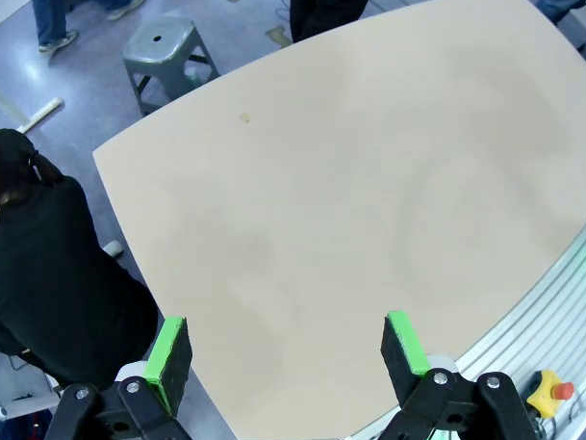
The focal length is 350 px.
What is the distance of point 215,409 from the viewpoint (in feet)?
4.04

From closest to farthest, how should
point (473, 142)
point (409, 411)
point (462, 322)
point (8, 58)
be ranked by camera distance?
point (409, 411) → point (462, 322) → point (473, 142) → point (8, 58)

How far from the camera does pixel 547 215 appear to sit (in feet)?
1.71

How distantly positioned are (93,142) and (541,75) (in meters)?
1.80

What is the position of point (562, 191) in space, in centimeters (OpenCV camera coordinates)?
(52.6, -5.9, 53.6)

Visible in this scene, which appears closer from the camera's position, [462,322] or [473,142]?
[462,322]

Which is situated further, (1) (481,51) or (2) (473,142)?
(1) (481,51)

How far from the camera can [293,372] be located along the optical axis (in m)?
0.44

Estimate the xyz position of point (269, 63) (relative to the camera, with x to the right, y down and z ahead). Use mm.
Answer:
(-41, -284, 588)

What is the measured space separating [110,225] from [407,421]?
1.58 m

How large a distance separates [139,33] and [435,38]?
3.775 feet

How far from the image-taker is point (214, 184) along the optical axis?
0.52 meters

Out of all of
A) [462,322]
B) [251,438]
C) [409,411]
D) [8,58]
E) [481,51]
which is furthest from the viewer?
[8,58]

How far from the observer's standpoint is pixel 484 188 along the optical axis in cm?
52.9

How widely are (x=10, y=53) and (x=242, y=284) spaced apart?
8.777ft

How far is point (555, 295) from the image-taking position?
610 millimetres

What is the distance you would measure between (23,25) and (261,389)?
3.00 metres

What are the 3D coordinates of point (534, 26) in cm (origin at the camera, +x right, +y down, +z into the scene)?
(66.5, -53.4, 68.6)

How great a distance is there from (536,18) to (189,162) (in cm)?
100.3

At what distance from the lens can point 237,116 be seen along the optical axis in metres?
0.55

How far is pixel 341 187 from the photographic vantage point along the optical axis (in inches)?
20.47

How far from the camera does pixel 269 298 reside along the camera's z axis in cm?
47.0

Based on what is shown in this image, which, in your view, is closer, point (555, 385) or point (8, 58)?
point (555, 385)
